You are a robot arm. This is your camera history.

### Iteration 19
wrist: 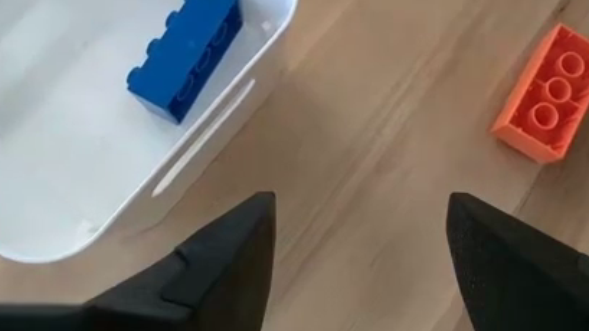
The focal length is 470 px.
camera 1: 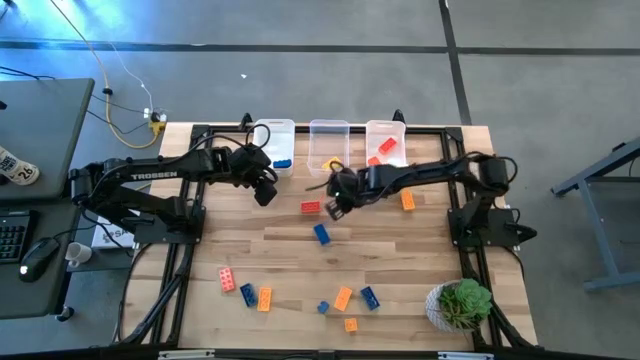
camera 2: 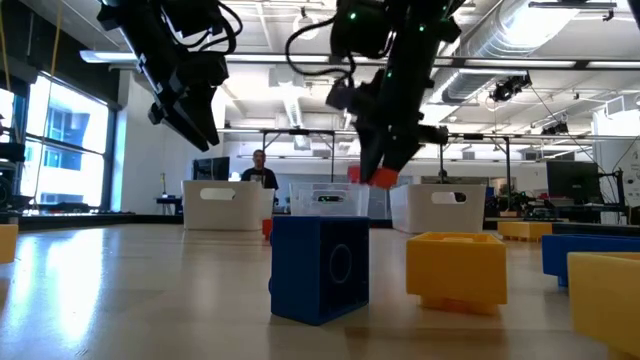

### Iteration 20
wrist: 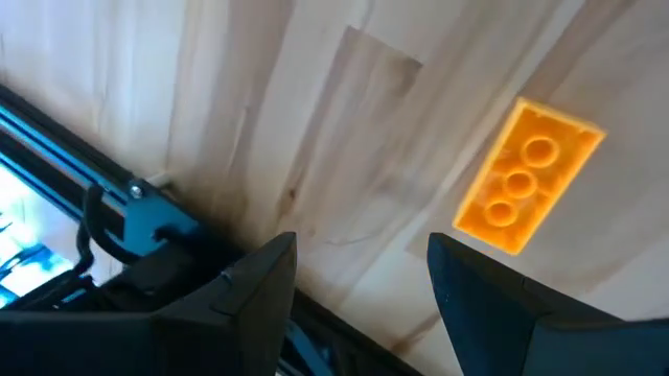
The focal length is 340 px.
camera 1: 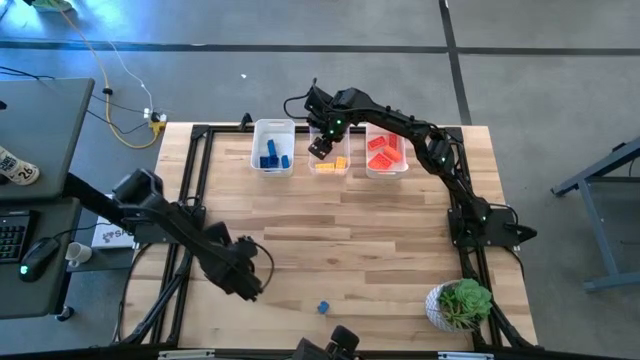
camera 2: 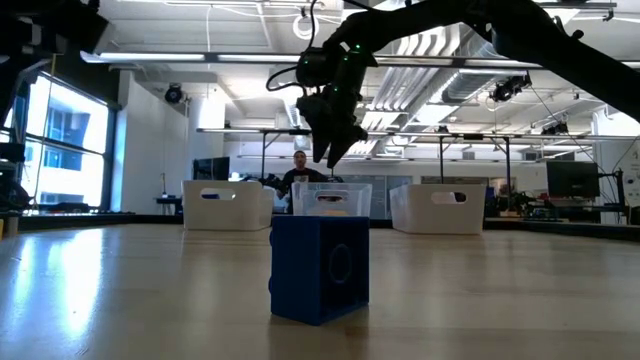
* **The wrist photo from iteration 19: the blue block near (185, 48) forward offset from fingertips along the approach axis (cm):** 11.5
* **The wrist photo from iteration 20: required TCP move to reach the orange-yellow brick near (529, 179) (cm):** 7.3 to the right, 1.1 up, 4.2 forward
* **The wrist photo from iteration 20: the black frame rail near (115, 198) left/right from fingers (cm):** 18.8 to the left
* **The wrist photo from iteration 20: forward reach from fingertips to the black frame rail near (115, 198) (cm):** 15.4
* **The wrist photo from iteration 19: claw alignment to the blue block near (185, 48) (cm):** 7.5 to the left, 2.1 up
